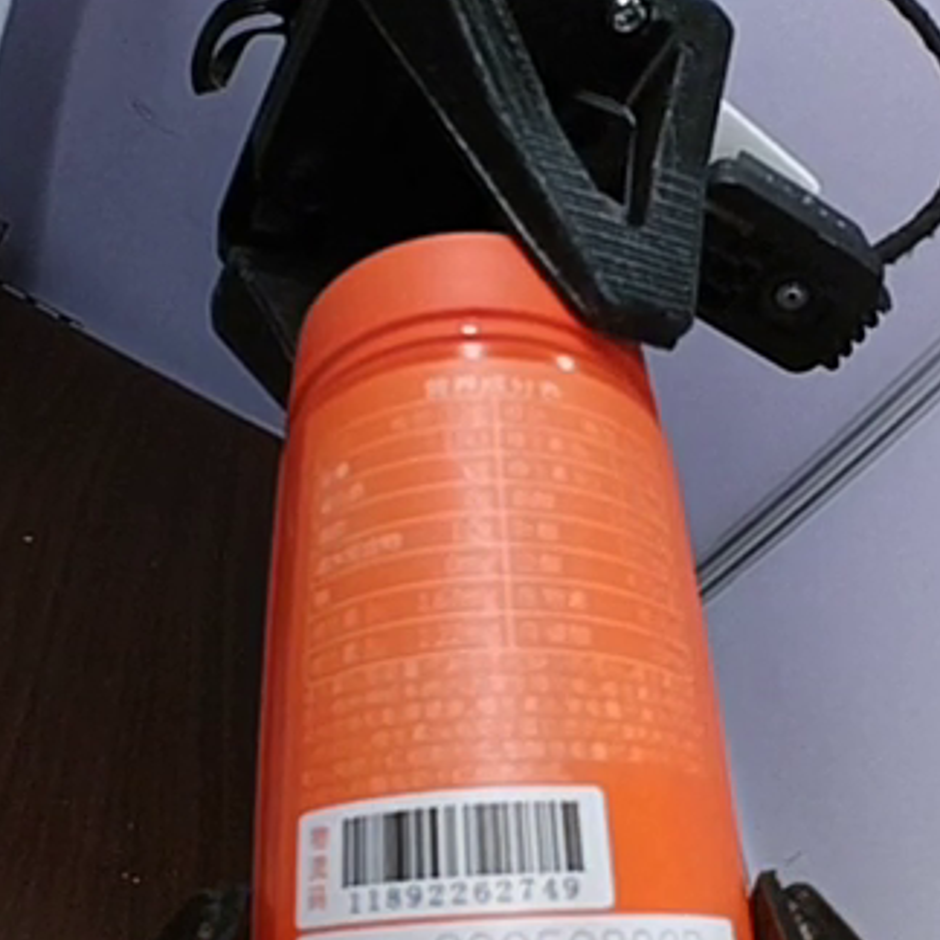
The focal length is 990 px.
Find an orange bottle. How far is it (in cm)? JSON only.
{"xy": [506, 877], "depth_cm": 7.4}
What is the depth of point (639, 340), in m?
0.123
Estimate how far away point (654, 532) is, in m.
0.103
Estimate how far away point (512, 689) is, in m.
0.085
